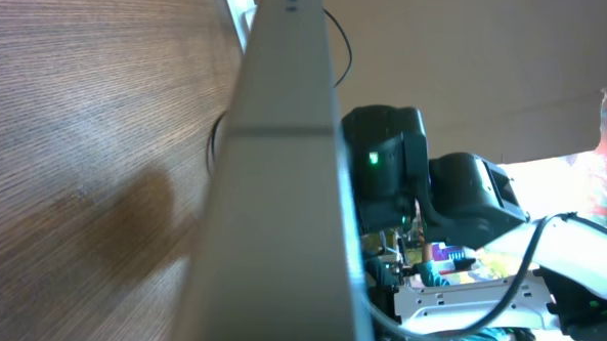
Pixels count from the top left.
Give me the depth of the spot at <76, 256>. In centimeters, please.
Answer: 21.6 cm.
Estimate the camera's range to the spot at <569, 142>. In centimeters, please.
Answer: 86.0 cm.
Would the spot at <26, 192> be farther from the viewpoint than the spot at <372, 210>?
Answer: No.
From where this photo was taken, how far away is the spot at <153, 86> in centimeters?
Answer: 30.9 cm.
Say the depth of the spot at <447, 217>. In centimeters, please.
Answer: 28.0 cm.
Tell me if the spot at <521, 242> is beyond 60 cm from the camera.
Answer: No.
